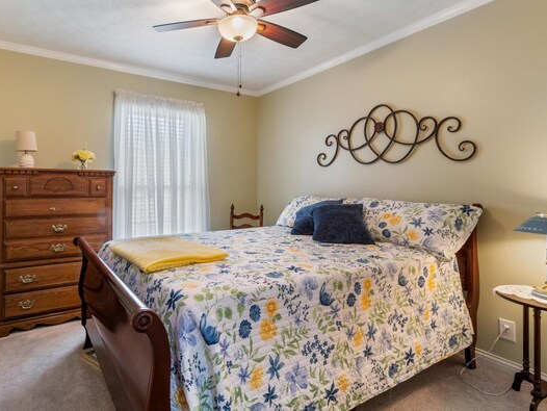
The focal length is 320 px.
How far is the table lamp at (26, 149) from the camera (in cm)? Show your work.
Endpoints: (26, 130), (26, 167)
Physical size: about 34.0 cm
Apparent size = 167 - 130 = 37 px
Depth = focal length * physical size / apparent size = 320 * 34.0 / 37 = 294.1 cm
